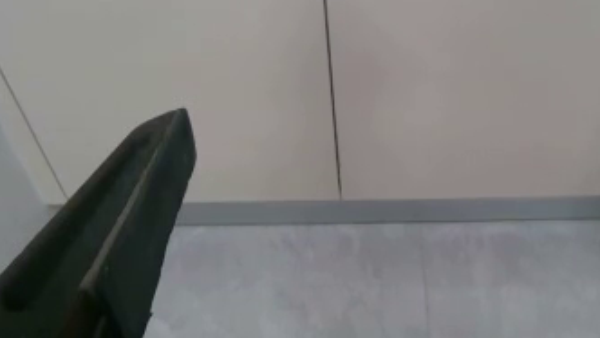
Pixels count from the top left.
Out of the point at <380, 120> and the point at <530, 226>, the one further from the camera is the point at <530, 226>.
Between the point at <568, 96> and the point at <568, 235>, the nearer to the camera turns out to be the point at <568, 96>.
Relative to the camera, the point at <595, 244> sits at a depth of 36.0 inches.
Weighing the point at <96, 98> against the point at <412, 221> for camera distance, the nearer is the point at <96, 98>.
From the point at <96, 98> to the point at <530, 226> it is 27.4 inches.
